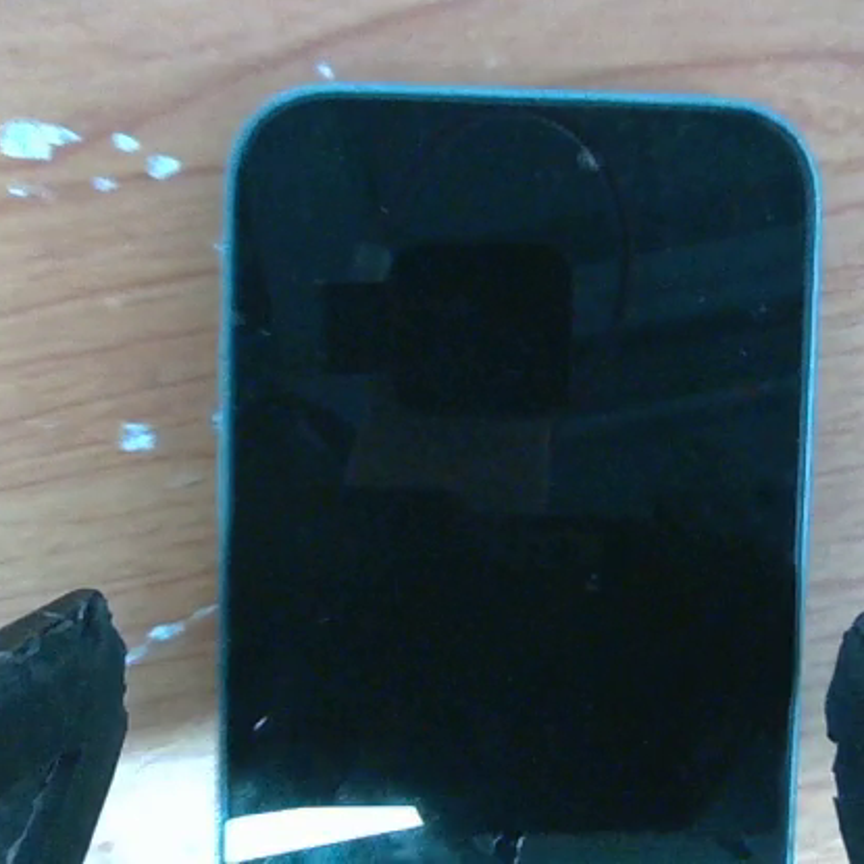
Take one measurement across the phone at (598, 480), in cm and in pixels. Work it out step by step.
Actual span ≈ 7.2 cm
Edge pixels: (222, 471), (809, 486)
Span in the image = √((809 − 222)² + (486 − 471)²) = 587 px
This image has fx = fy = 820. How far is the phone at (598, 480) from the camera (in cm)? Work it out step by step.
Distance = focal length × actual span / span in the image = 820 × 7.2 / 587 = 10.1 cm
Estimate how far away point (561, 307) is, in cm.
9.9
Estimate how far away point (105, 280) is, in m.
0.104
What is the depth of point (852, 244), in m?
0.109
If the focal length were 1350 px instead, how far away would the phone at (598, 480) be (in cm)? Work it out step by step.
Distance = focal length × actual span / span in the image = 1350 × 7.2 / 587 = 16.6 cm
